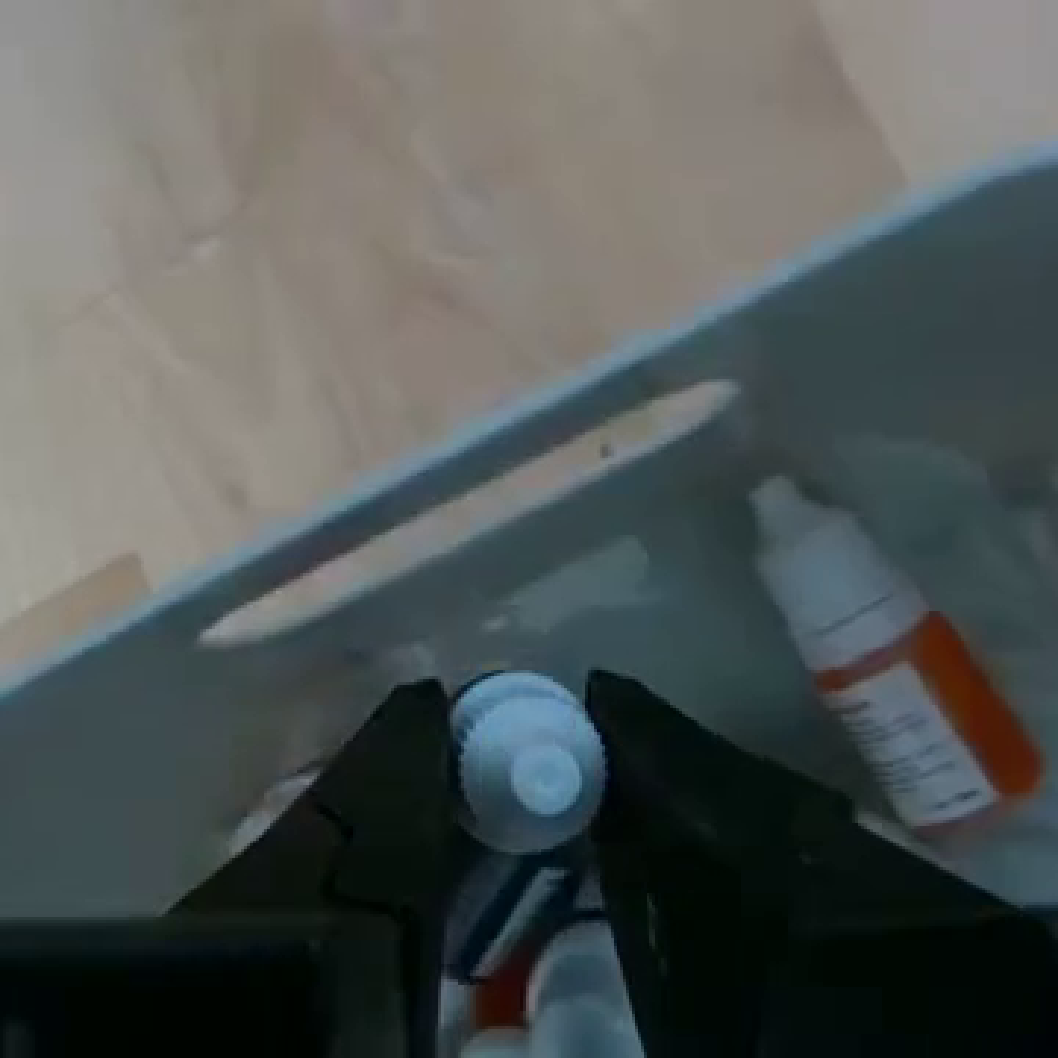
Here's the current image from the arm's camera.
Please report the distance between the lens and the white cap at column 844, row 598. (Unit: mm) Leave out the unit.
122

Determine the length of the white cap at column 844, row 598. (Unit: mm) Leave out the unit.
25

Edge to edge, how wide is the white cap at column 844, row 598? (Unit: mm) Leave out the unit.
14

